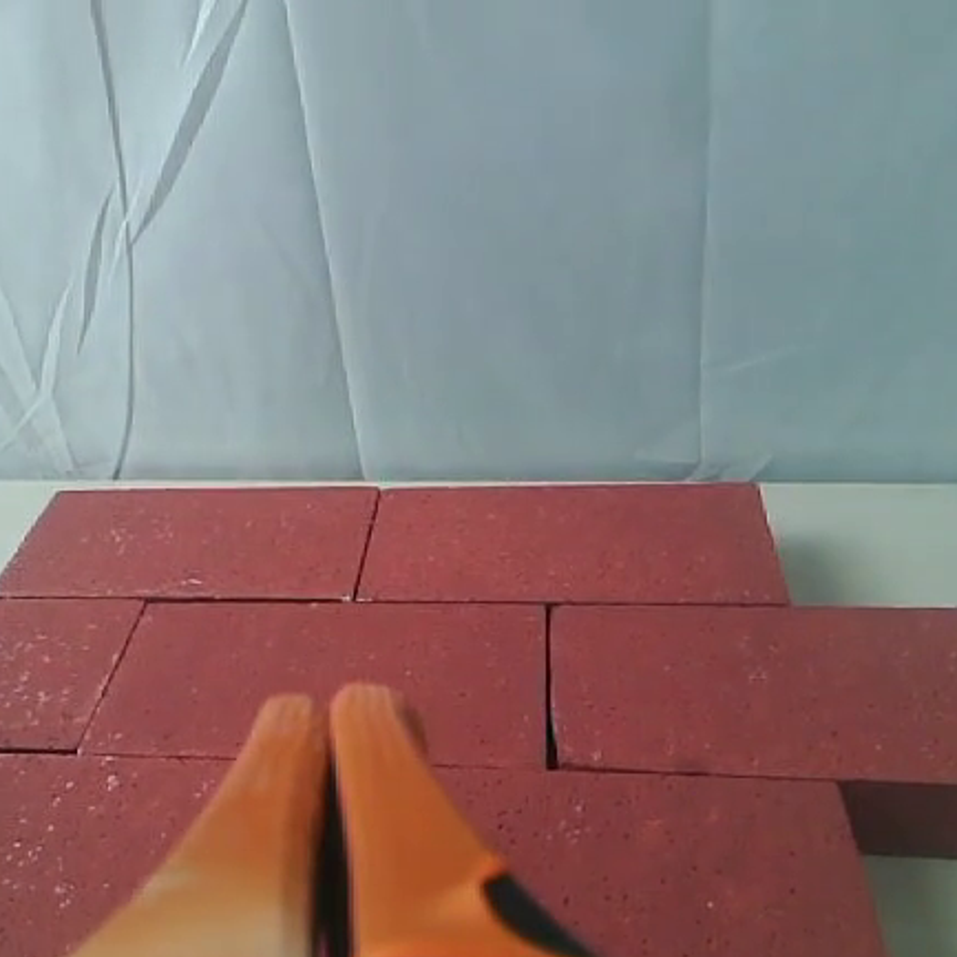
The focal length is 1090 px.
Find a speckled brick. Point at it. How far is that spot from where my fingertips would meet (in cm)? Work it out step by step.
Where the fingertips would meet: at (334, 774), depth ≈ 12.0 cm
Speckled brick: at (290, 542), depth ≈ 68.5 cm
Ahead = object depth - fingertip depth = 68.5 - 12.0 = 56.5 cm
Right of the fingertips ≈ -3.0 cm
Down from the fingertips ≈ 0.5 cm
Total distance = √(ahead² + right² + down²) = √(56.5² + (-3.0)² + 0.5²) = 56.6 cm
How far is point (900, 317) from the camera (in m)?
0.681
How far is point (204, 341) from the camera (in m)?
0.817
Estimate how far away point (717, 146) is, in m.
0.651
